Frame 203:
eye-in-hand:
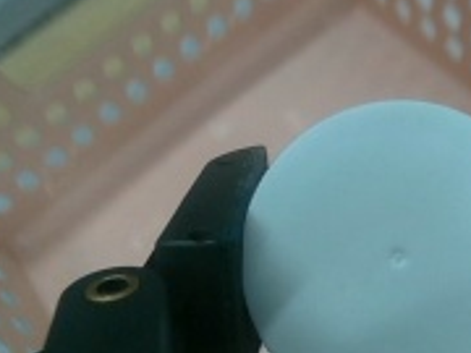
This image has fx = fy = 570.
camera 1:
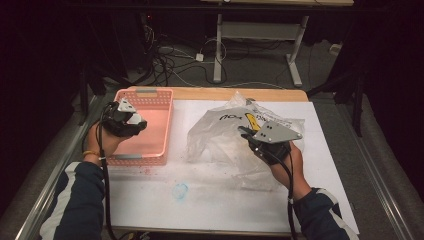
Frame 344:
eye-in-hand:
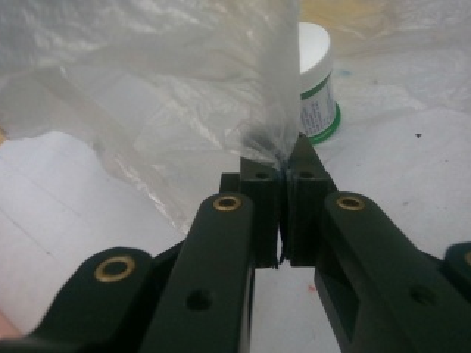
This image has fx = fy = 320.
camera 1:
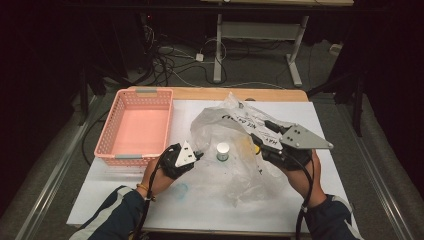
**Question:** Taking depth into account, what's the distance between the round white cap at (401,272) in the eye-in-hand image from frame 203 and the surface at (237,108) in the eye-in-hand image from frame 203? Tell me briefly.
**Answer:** 18.4 cm or so.

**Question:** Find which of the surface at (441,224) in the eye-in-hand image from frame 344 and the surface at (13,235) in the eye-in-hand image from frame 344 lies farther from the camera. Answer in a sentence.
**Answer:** The surface at (13,235) in the eye-in-hand image from frame 344 sits farther back.

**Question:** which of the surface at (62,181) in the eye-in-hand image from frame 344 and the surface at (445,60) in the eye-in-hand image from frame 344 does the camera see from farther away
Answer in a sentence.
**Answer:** My answer is the surface at (62,181) in the eye-in-hand image from frame 344.

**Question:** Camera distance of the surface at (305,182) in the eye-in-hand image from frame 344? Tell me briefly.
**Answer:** Roughly 8.4 cm from the viewpoint.

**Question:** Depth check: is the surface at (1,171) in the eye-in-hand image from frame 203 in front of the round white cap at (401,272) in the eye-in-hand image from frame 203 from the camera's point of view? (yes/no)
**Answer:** no

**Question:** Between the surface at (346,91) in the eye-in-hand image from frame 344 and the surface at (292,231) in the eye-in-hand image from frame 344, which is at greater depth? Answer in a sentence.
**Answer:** The surface at (346,91) in the eye-in-hand image from frame 344 sits farther back.

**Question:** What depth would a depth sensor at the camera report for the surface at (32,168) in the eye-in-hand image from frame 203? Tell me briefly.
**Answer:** 25.7 cm, roughly.

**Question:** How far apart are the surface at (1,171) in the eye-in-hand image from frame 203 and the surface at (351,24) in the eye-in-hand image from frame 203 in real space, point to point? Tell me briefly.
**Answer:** 15.9 cm

